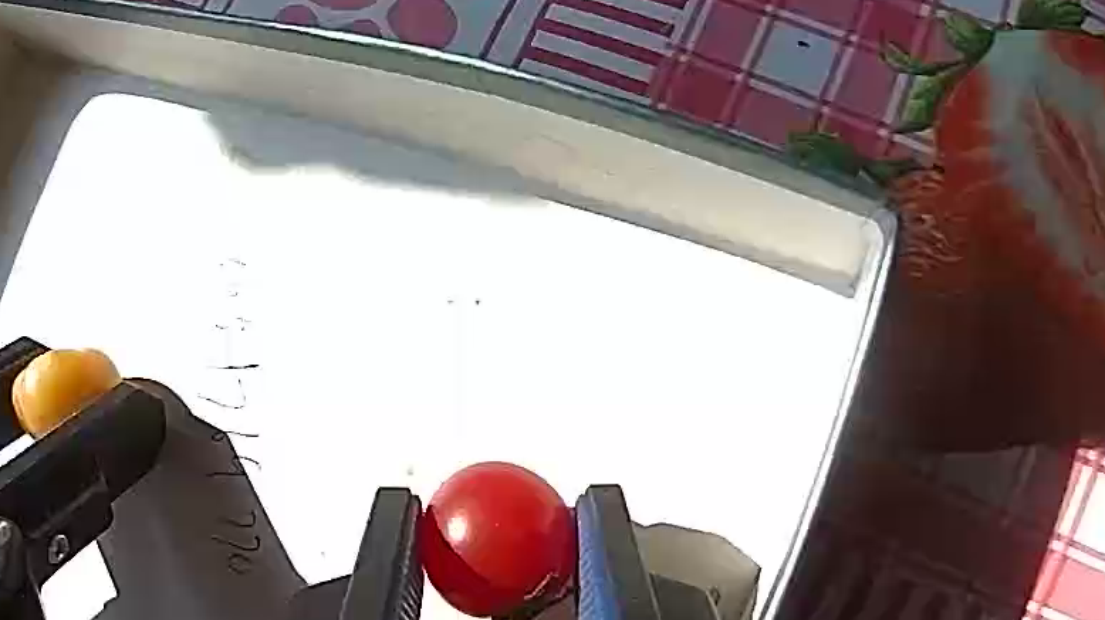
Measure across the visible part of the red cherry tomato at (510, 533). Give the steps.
True size: about 2.2 cm
Edge pixels: (438, 592), (559, 495)
Size in the image = sqrt((559 - 438)^2 + (592 - 495)^2) = 155 px
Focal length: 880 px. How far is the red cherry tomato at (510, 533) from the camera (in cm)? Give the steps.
Distance from the camera = focal length * true size / size in the image = 880 * 2.2 / 155 = 12.5 cm
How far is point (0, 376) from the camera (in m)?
0.148
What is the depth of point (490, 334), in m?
0.144
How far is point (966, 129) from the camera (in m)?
0.131
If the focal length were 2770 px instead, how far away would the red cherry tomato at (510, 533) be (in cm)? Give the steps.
Distance from the camera = focal length * true size / size in the image = 2770 * 2.2 / 155 = 39.3 cm
